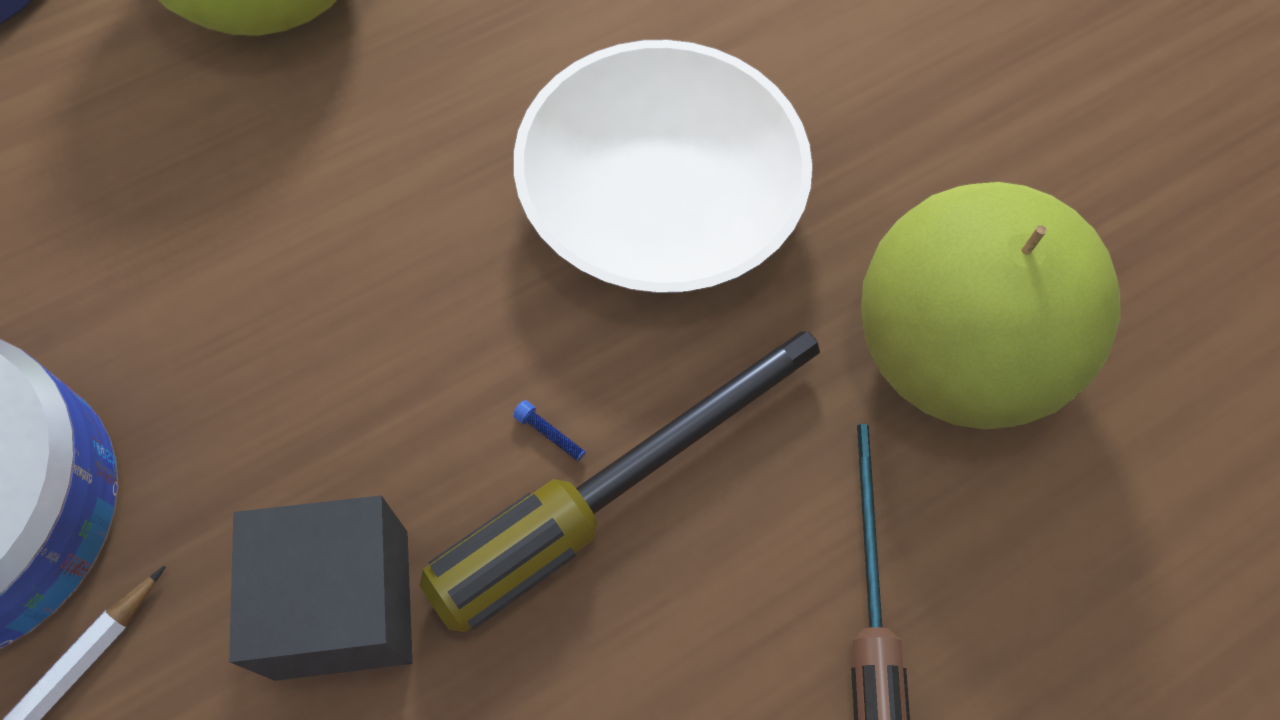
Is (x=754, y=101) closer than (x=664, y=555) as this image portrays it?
No

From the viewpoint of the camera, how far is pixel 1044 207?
0.273 m

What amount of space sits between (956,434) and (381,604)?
16.9 centimetres

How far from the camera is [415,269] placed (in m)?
0.329

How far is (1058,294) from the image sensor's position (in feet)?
0.859

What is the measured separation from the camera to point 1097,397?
1.040 feet

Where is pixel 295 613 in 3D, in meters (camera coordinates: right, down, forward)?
(-0.082, 0.060, 0.251)

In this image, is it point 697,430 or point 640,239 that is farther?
point 640,239

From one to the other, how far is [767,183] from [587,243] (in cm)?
6.0

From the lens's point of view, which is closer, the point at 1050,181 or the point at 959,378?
the point at 959,378

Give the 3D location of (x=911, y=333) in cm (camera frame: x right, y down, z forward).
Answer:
(7.0, -0.7, 27.3)

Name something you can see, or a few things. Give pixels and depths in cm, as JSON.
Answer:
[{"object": "bolt", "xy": [547, 430], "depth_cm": 30.4}, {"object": "block", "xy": [320, 589], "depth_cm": 25.3}]

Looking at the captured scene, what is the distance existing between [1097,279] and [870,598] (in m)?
0.101

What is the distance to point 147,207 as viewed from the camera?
336 mm

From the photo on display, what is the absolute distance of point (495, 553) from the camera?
273 millimetres

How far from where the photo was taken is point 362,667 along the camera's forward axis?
0.909ft

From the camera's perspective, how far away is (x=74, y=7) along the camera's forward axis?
36.6cm

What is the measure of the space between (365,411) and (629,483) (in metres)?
0.082
